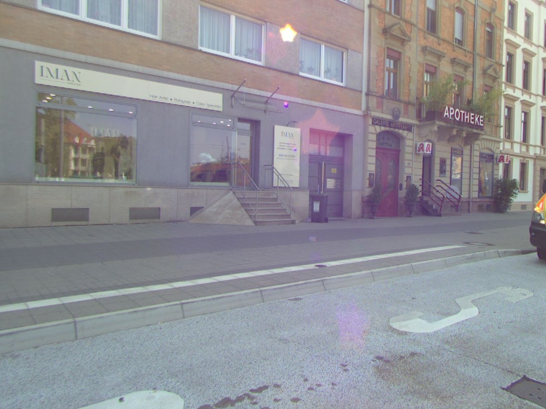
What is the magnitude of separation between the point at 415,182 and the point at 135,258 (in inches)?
649

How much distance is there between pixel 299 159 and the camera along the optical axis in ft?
53.6

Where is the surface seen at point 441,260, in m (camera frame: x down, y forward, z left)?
(0.96, 7.30, -2.99)

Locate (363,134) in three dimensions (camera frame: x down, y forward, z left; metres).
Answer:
(-2.99, 18.50, -4.04)

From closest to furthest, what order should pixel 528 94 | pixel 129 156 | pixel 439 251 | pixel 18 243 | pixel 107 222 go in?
pixel 439 251
pixel 18 243
pixel 107 222
pixel 129 156
pixel 528 94

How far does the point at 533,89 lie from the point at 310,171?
21.0 metres

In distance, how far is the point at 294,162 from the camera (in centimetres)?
1621

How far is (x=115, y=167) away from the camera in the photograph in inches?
569

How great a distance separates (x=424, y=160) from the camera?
21.2 metres

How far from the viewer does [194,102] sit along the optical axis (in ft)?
45.0

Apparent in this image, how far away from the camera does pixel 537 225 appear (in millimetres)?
7997

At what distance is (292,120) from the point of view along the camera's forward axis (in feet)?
52.9

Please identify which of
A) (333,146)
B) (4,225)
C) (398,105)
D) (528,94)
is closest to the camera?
(4,225)

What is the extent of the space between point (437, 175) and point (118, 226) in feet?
54.2

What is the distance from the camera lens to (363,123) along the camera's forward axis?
18484 millimetres

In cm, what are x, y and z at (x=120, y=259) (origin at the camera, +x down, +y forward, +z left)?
(89, 737, 256)

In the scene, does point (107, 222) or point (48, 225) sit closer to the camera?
point (48, 225)

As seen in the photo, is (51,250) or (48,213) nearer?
(51,250)

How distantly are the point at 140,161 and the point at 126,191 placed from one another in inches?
37.9

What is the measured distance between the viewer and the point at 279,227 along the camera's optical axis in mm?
12555

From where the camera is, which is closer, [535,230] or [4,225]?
[535,230]

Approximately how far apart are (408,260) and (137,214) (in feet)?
28.4

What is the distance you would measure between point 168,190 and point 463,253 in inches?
350
